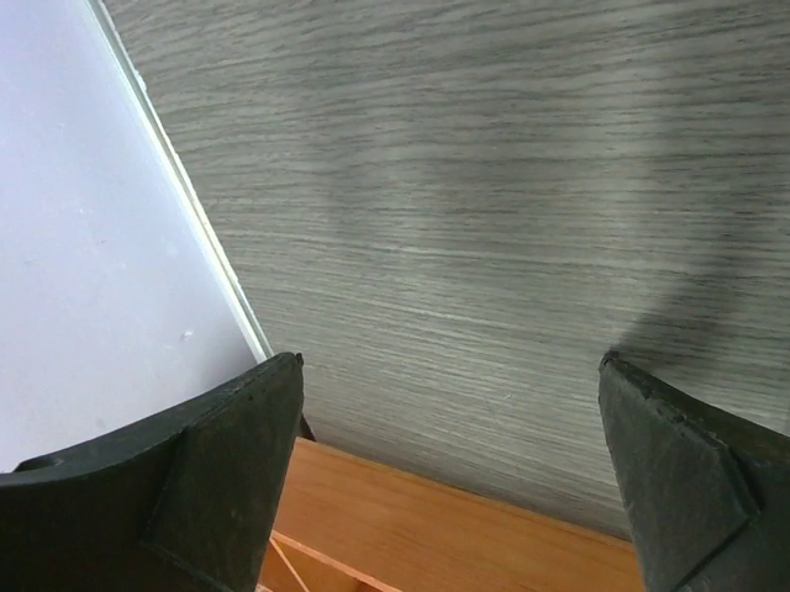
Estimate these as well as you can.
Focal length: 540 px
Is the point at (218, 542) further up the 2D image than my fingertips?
No.
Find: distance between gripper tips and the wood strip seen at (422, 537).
10cm.
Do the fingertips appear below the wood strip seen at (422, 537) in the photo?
No.
